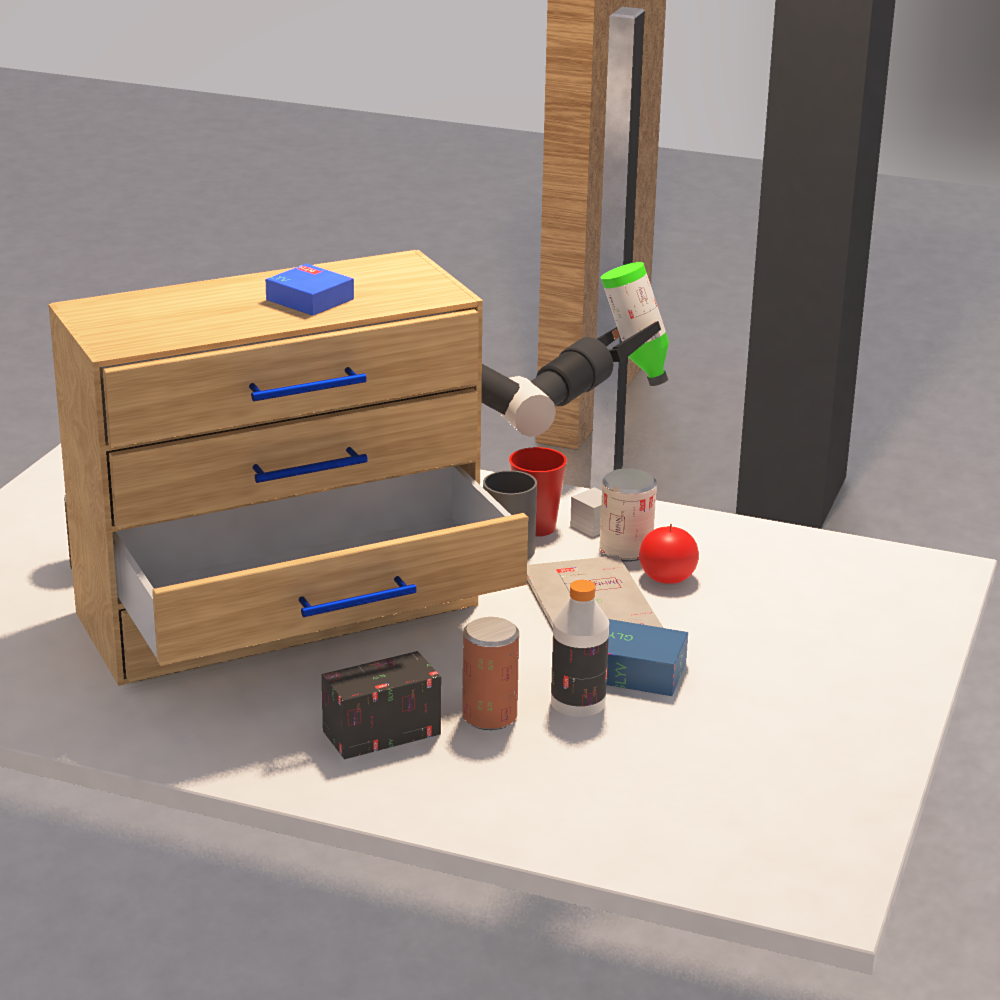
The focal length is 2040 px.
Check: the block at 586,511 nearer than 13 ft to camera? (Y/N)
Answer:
Y
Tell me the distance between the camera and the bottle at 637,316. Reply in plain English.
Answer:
The bottle at 637,316 sits 10.0 ft from the camera.
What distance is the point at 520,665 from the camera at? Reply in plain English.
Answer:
The distance between the lens and the point at 520,665 is 8.4 ft.
